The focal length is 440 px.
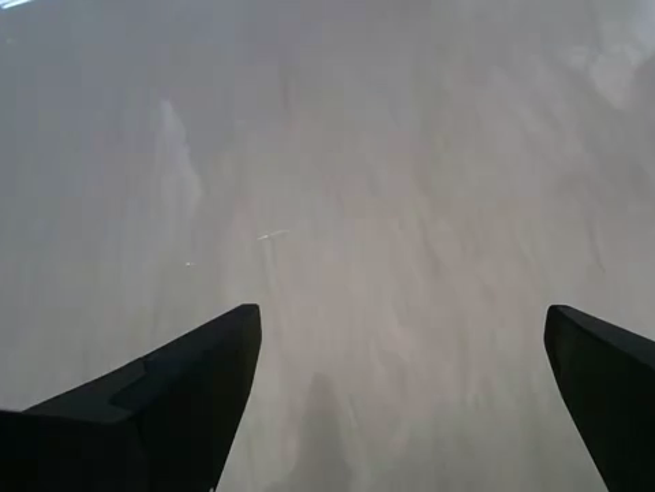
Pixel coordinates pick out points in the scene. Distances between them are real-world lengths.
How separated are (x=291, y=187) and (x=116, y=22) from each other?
16.8 cm

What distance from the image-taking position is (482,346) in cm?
13.3

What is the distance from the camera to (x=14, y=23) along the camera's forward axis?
0.275 meters

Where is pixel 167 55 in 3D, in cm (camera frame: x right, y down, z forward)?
(-8.2, -9.8, 23.2)

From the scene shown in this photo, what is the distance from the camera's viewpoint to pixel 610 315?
129 millimetres

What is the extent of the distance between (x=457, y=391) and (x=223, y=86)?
0.169 m

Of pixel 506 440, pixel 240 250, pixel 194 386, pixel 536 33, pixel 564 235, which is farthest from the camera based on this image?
pixel 536 33

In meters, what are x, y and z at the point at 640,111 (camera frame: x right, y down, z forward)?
(0.119, -0.051, 0.161)

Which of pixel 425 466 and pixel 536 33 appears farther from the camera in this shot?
pixel 536 33

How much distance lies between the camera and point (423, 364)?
13.4 cm

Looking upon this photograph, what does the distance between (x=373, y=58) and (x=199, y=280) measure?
125 millimetres

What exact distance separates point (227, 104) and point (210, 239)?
0.233ft

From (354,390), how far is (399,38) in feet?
0.521

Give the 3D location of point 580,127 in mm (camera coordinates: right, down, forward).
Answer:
(96, -45, 163)

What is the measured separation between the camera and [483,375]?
0.129 meters

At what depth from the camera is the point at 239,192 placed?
180 millimetres

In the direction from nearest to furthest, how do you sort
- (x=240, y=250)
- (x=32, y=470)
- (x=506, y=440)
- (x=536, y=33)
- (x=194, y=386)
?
(x=32, y=470)
(x=194, y=386)
(x=506, y=440)
(x=240, y=250)
(x=536, y=33)

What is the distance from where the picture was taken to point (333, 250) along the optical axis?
0.158 metres

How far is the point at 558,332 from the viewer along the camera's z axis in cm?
9.6

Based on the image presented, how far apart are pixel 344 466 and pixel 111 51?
0.782 feet

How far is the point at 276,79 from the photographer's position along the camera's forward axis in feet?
0.679

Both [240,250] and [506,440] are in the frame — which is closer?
[506,440]

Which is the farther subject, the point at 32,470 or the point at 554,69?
the point at 554,69
